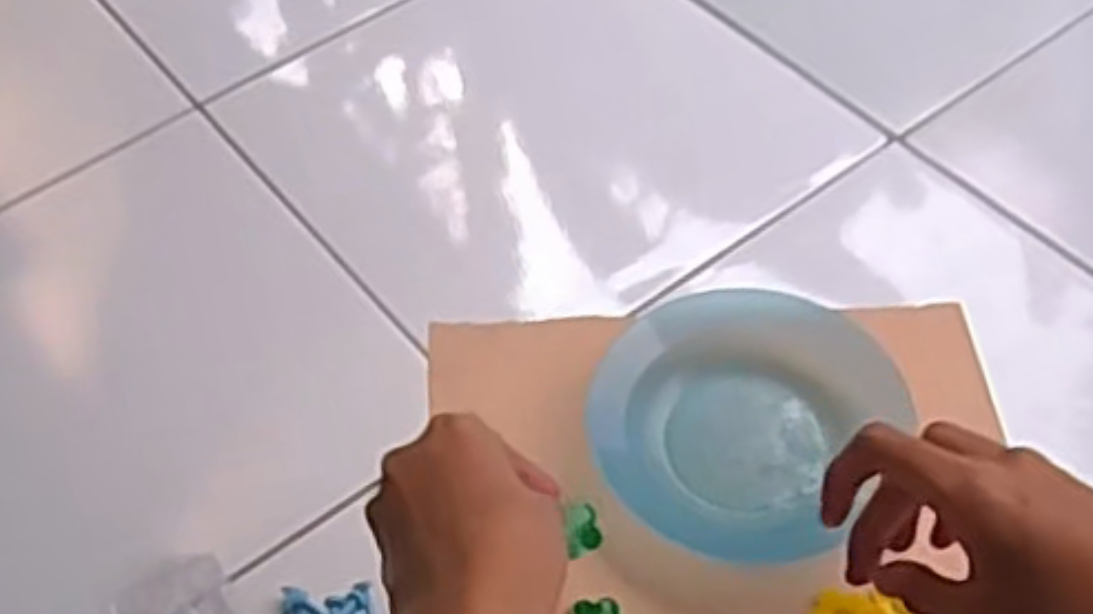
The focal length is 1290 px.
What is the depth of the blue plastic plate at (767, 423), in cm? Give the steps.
Opposite edges: (585, 421), (917, 423)
True size ≈ 14.1 cm
Apparent size = sqrt((917 - 585)^2 + (423 - 421)^2) = 332 px
Distance = focal length * true size / apparent size = 1290 * 14.1 / 332 = 54.8 cm
